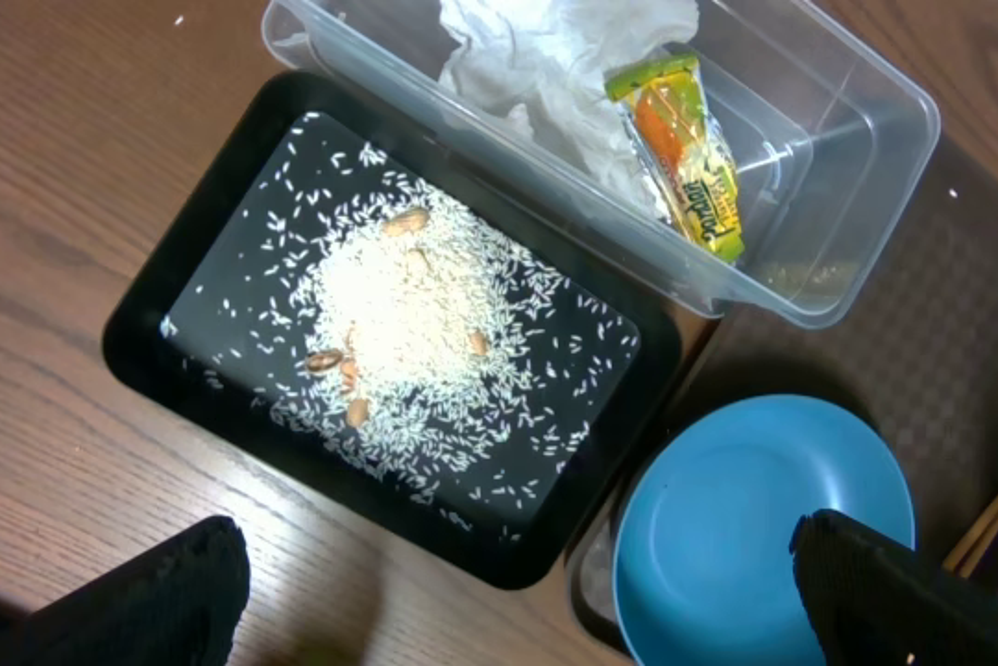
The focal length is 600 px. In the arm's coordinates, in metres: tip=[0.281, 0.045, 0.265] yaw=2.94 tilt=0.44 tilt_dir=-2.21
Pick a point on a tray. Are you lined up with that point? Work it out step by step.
Tray: at (206, 350)
Where the gripper would land: (423, 364)
Offset right in the picture ≈ -0.122 m
Offset up in the picture ≈ 0.010 m
Picture right, in the arm's axes = (cos(yaw), sin(yaw)) = (cos(2.94), sin(2.94)) = (-0.980, 0.200)
Picture up, in the arm's axes = (-sin(yaw), cos(yaw)) = (-0.200, -0.980)
Move = offset right * picture right + offset up * picture up = -0.122 * (-0.980, 0.200) + 0.010 * (-0.200, -0.980) = (0.118, -0.034) m
Target = tip + move = (0.281, 0.045) + (0.118, -0.034) = (0.399, 0.011) m
Length of the move = sqrt(0.118^2 + (-0.034)^2) = 0.123 m
Lined up (within 0.02 m)? 0.123 >= 0.02, so no
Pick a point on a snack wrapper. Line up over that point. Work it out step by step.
Snack wrapper: at (657, 93)
Where the gripper would land: (423, 364)
Offset right in the picture ≈ 0.124 m
Offset up in the picture ≈ 0.154 m
Picture right, in the arm's axes = (cos(yaw), sin(yaw)) = (cos(2.94), sin(2.94)) = (-0.980, 0.200)
Picture up, in the arm's axes = (-sin(yaw), cos(yaw)) = (-0.200, -0.980)
Move = offset right * picture right + offset up * picture up = 0.124 * (-0.980, 0.200) + 0.154 * (-0.200, -0.980) = (-0.152, -0.126) m
Target = tip + move = (0.281, 0.045) + (-0.152, -0.126) = (0.129, -0.081) m
Length of the move = sqrt((-0.152)^2 + (-0.126)^2) = 0.197 m
Lined up before the move (within 0.02 m)? 0.197 >= 0.02, so no
